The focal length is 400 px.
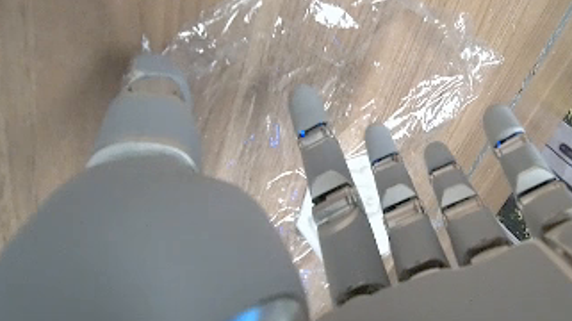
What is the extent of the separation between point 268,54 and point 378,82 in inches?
3.54

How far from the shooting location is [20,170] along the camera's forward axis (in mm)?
173

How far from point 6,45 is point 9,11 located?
0.41 inches

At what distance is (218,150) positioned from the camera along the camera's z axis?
0.219 meters

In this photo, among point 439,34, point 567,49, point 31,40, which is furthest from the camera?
point 567,49

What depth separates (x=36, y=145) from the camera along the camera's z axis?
17.0cm

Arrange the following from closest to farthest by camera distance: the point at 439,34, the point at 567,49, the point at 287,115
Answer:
the point at 287,115, the point at 439,34, the point at 567,49

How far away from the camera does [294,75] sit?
0.215m

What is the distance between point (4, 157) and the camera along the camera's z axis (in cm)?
16.7

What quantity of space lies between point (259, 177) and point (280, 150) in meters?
0.020

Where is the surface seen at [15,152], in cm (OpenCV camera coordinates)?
(-9.4, -0.2, 16.8)

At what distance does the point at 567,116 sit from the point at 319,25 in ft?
1.934

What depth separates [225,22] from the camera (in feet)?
0.583

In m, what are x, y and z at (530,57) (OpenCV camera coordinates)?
(0.252, -0.099, 0.370)

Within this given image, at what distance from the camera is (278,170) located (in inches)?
10.05

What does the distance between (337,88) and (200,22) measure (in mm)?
93

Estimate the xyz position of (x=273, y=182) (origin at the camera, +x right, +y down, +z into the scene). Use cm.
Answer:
(-0.6, 1.3, 25.9)

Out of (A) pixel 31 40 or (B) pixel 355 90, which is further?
(B) pixel 355 90

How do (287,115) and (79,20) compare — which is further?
(287,115)

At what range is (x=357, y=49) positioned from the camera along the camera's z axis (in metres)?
0.229

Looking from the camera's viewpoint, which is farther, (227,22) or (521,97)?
(521,97)

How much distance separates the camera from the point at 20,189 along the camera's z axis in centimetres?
17.7

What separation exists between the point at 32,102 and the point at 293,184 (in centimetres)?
14.7
